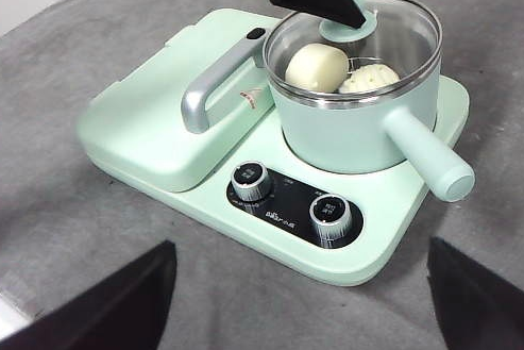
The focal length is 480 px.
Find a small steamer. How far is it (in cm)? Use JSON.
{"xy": [350, 136], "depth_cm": 39.5}
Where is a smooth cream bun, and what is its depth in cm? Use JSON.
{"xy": [315, 67], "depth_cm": 44.0}
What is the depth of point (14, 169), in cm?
59.8
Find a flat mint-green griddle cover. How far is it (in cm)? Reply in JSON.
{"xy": [158, 114], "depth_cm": 48.5}
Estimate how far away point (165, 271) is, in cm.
11.3
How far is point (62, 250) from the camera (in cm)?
49.6
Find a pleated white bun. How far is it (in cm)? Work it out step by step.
Position in the image: (368, 78)
Edges: (341, 85), (395, 72)
Size in pixels = √((395 - 341)² + (85 - 72)²) = 56 px
Actual size ≈ 4.9 cm
Distance = focal length · actual size / size in pixels = 480 · 4.9 / 56 = 42.0 cm
